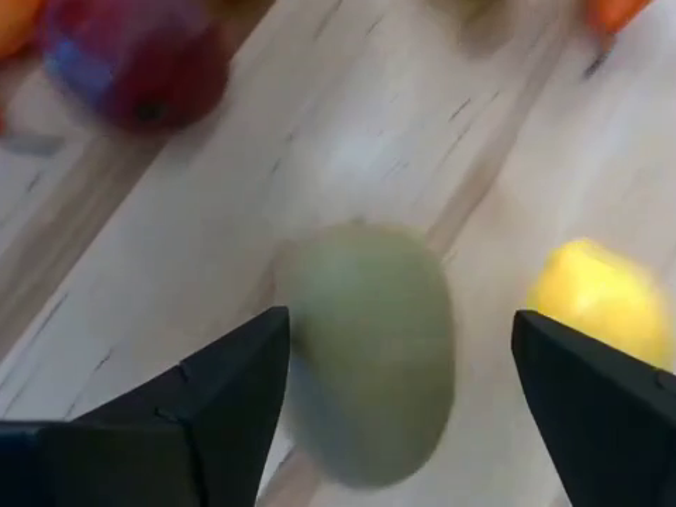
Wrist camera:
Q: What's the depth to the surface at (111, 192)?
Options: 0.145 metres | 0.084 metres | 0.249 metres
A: 0.145 metres
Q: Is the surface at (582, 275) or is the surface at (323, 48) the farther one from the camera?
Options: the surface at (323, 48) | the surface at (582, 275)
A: the surface at (323, 48)
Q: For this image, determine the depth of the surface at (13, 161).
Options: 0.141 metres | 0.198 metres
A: 0.141 metres
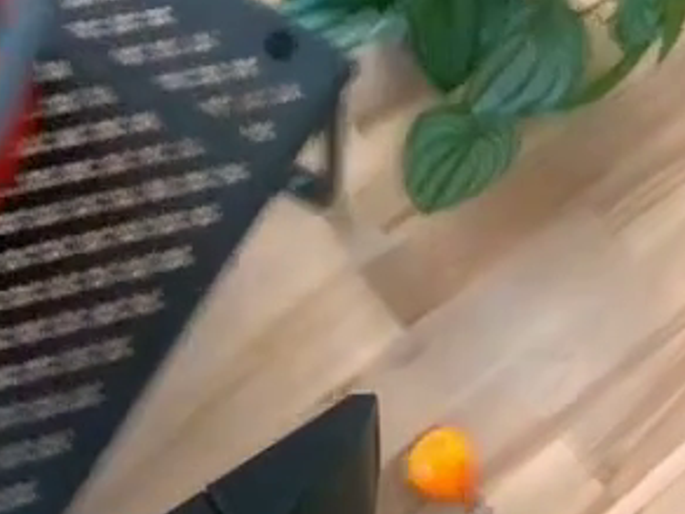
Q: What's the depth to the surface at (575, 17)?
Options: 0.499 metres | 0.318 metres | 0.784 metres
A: 0.318 metres
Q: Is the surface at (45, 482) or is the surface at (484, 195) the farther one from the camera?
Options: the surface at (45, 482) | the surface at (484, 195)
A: the surface at (484, 195)
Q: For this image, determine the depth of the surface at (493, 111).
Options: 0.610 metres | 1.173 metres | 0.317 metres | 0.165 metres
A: 0.317 metres
